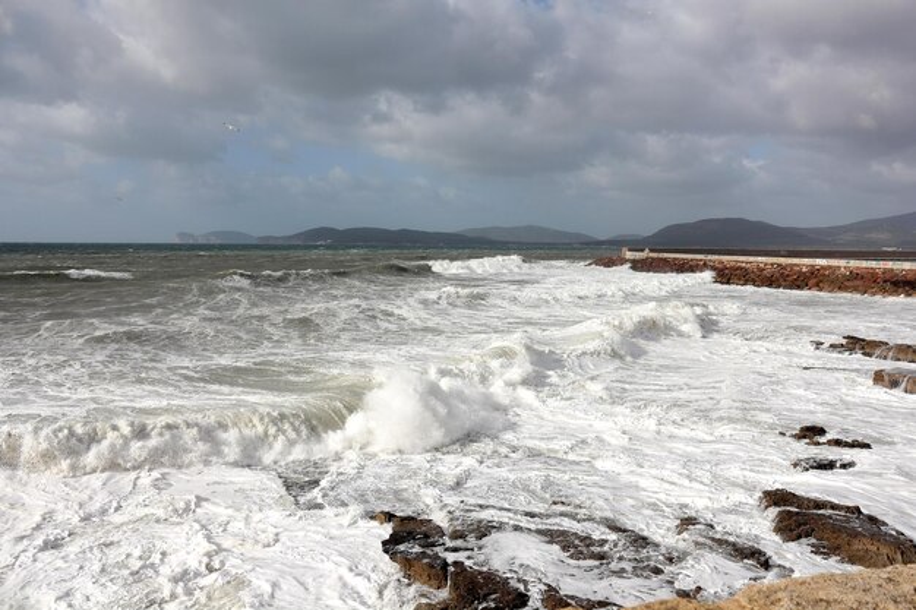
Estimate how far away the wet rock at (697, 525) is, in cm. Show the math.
Edge pixels: (675, 527), (714, 527)
True size ≈ 32.8 cm
Apparent size = 714 - 675 = 39 px
Focal length ≈ 640 px
Distance from the camera = focal length × true size / apparent size = 640 × 32.8 / 39 = 538.3 cm
